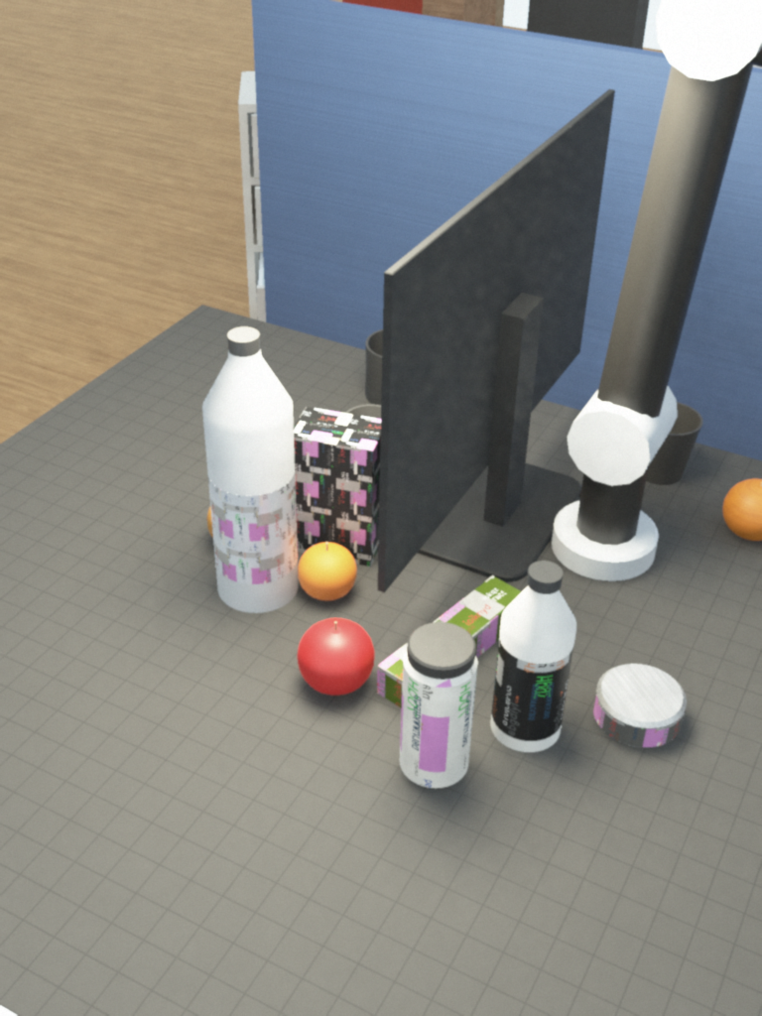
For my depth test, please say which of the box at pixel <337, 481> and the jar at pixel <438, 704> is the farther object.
It's the box.
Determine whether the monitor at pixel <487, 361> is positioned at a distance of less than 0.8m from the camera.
nope
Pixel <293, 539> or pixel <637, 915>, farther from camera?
My answer is pixel <293, 539>.
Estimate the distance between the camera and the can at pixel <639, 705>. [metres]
Roughly 1.12m from the viewpoint.
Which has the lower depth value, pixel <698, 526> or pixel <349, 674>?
It looks like pixel <349, 674> is nearer.
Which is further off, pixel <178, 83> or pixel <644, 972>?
The more distant is pixel <178, 83>.
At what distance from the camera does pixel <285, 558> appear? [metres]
Looks like 1.24m.
